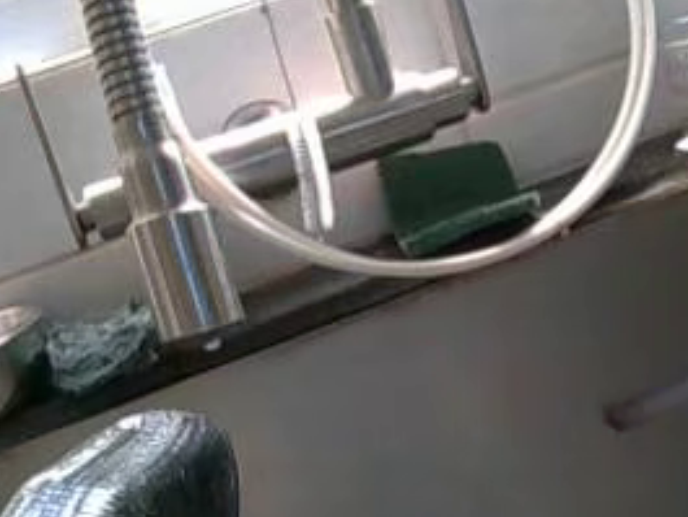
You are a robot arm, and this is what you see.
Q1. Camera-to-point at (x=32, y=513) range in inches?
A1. 2.8 inches

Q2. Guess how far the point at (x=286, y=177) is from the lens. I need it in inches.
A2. 18.1 inches

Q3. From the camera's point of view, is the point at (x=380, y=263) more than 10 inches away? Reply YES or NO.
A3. YES

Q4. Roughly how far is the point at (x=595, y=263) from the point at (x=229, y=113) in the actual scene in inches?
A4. 7.3 inches

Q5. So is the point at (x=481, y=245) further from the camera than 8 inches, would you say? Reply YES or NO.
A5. YES

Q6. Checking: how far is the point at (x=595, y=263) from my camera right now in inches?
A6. 19.0 inches

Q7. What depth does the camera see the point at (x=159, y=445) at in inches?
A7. 3.4 inches

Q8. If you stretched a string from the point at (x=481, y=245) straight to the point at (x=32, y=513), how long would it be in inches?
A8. 15.9 inches

